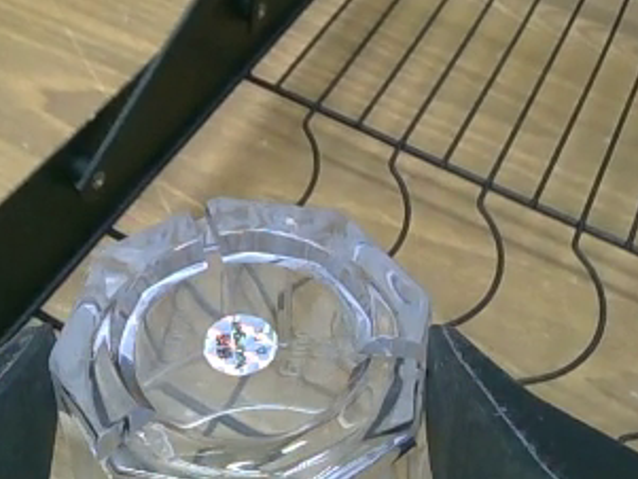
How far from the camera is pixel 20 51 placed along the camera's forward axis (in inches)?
13.91

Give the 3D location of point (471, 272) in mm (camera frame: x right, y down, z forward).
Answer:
(56, 12, 309)

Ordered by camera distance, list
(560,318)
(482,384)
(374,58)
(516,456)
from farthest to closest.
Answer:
1. (374,58)
2. (560,318)
3. (482,384)
4. (516,456)

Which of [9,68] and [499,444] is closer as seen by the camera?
[499,444]

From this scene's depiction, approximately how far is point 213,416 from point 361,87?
0.776 feet

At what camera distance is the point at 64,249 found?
253mm

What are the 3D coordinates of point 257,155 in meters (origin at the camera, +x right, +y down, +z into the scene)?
(-0.025, -0.033, 0.332)

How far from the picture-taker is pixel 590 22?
1.253 ft

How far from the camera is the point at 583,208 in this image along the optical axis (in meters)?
0.316

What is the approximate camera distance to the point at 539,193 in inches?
12.64

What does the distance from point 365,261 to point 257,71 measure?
221mm

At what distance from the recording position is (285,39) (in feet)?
1.223

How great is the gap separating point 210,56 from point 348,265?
0.150 meters

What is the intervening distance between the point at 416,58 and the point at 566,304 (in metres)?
0.124

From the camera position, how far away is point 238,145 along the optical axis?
1.098 ft

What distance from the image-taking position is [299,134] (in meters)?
0.340

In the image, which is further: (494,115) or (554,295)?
(494,115)

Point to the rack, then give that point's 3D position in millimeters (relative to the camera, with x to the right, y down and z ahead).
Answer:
(164, 83), at (-48, -48, 255)
